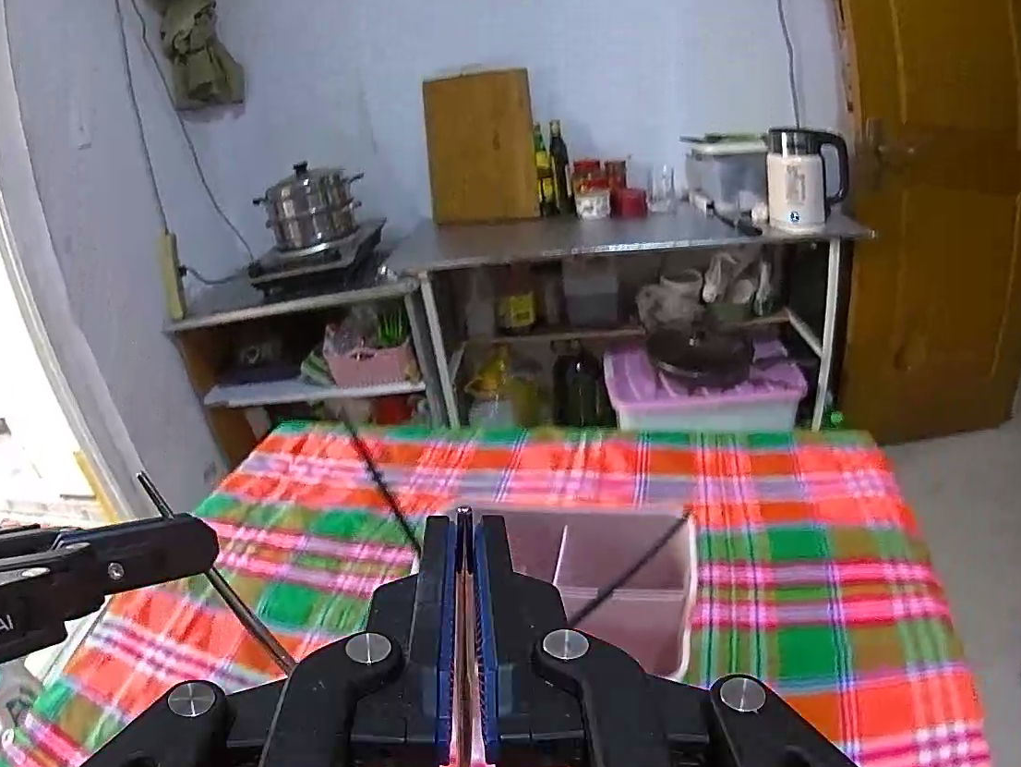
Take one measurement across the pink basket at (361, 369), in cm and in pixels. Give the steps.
Real size ≈ 23.3 cm
Edge pixels: (328, 367), (416, 362)
Size in the image = √((416 - 328)² + (367 - 362)²) = 88 px
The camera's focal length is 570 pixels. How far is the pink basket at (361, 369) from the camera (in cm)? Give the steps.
Distance from the camera = focal length · real size / size in the image = 570 · 23.3 / 88 = 150.9 cm
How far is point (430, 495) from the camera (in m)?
0.578
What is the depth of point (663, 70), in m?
1.361
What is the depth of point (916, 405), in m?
1.342
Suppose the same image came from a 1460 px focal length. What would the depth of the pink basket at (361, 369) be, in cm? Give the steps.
Distance from the camera = focal length · real size / size in the image = 1460 · 23.3 / 88 = 386.6 cm
